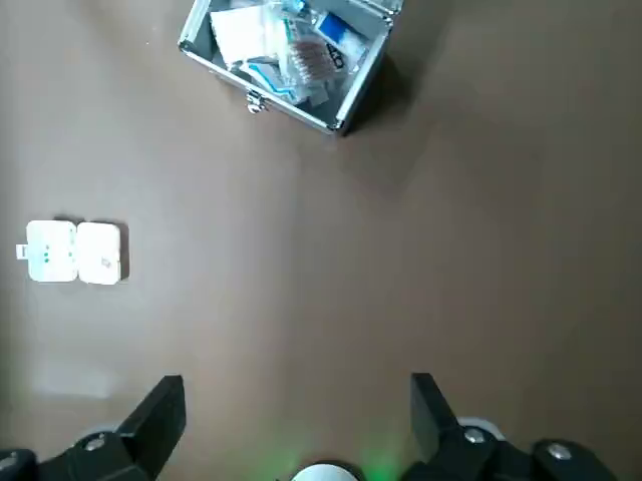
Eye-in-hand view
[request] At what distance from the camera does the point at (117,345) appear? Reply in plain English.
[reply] That's 0.733 metres.
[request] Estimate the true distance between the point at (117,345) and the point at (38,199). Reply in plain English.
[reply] The distance is about 0.304 metres.
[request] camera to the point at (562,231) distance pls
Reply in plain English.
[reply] Close to 0.626 metres.
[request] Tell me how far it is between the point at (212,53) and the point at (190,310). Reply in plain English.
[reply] Close to 0.438 metres.
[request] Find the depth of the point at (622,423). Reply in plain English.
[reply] That's 0.666 metres.
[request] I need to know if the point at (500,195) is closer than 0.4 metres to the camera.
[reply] No
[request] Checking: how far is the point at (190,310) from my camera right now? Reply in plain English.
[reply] That's 0.708 metres.
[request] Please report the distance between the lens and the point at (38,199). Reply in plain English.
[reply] It's 0.703 metres away.
